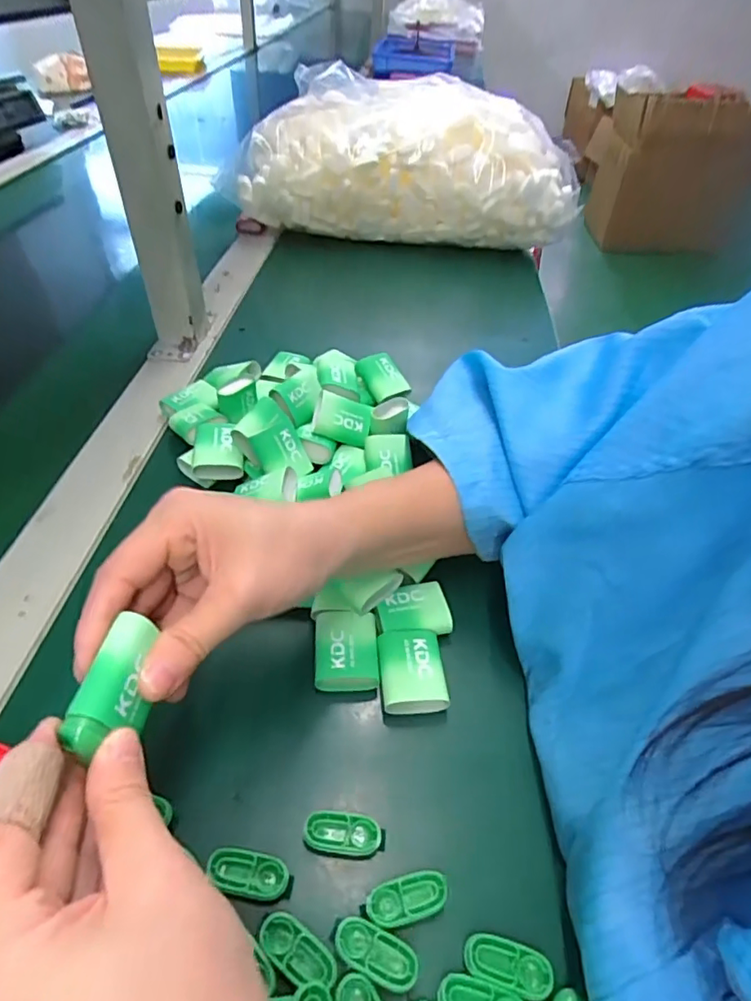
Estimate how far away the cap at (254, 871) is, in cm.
23.7
